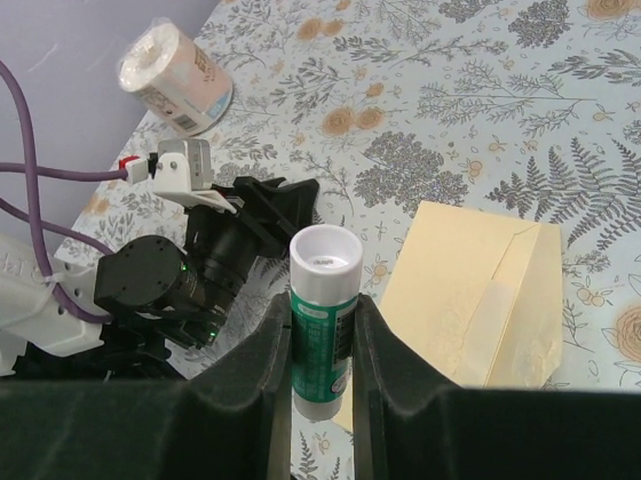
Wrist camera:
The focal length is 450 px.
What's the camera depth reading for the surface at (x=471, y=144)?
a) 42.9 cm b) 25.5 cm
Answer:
a) 42.9 cm
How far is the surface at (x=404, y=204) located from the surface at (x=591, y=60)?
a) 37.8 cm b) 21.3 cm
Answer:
b) 21.3 cm
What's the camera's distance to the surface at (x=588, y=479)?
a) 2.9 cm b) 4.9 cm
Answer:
a) 2.9 cm
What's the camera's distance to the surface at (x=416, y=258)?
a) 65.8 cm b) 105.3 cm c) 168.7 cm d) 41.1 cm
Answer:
d) 41.1 cm
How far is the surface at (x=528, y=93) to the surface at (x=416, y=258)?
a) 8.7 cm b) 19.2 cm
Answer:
b) 19.2 cm
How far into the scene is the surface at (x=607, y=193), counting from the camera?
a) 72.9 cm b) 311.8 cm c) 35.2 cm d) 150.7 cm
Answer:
c) 35.2 cm
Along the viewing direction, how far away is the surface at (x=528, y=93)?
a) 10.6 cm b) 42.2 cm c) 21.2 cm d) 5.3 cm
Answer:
b) 42.2 cm
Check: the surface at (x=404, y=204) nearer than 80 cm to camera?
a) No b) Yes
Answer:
b) Yes
